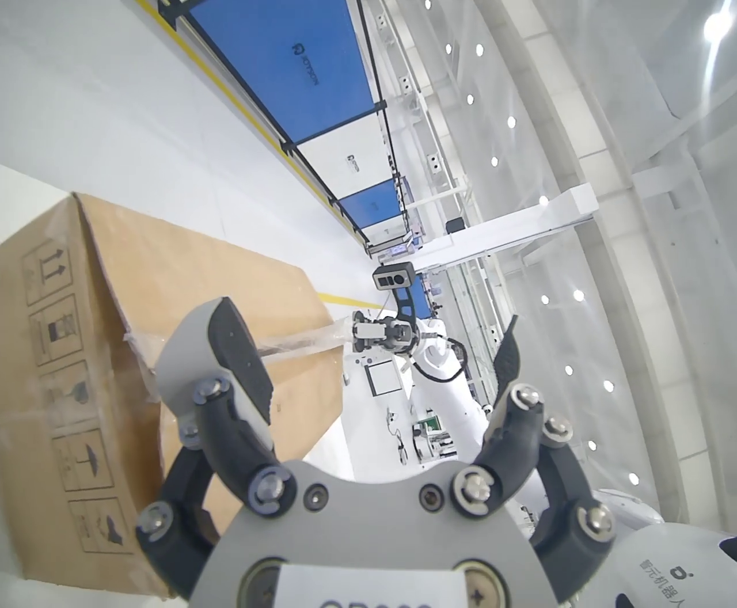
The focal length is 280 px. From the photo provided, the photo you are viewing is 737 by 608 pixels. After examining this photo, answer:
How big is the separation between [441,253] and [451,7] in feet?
16.435

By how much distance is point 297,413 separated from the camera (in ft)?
0.981

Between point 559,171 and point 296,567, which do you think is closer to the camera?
point 296,567

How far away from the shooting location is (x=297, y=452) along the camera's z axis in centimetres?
28.2

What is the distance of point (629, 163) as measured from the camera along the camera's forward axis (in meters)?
4.336

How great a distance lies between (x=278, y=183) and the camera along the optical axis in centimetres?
243.6

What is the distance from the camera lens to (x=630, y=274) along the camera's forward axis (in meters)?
4.626

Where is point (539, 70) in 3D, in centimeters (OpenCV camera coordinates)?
(290.6, -416.5, 457.6)

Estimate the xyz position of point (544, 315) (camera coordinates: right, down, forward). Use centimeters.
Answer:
(405.5, 25.4, 655.3)

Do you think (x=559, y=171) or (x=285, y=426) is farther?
(x=559, y=171)

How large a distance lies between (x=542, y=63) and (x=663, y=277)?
4.362m

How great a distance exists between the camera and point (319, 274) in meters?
2.775

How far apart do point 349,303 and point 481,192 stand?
4883mm

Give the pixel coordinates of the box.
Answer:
(201, 270)

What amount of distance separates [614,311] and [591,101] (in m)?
3.830

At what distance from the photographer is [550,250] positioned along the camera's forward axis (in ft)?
19.550

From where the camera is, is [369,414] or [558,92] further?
[558,92]

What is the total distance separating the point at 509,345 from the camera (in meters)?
0.106
